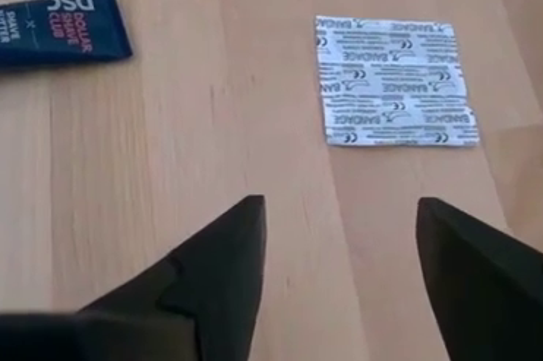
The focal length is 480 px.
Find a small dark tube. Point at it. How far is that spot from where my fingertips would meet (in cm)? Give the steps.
Where the fingertips would meet: pixel (348, 218), depth ≈ 10.9 cm
Small dark tube: pixel (62, 29), depth ≈ 24.6 cm
Ahead = object depth − fingertip depth = 24.6 − 10.9 = 13.7 cm
Right of the fingertips ≈ -13.5 cm
Down from the fingertips ≈ -7.5 cm
Total distance = √(ahead² + right² + down²) = √(13.7² + (-13.5)² + (-7.5)²) = 20.6 cm
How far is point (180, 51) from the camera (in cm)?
26.6
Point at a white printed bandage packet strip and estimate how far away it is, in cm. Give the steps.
Position in the image: (394, 88)
Edge pixels: (321, 81), (463, 81)
Span in pixels = 463 − 321 = 142 px
Actual span ≈ 8.8 cm
Distance from the camera = focal length × actual span / span in pixels = 480 × 8.8 / 142 = 29.7 cm
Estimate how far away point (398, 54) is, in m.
0.289
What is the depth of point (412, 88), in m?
0.283
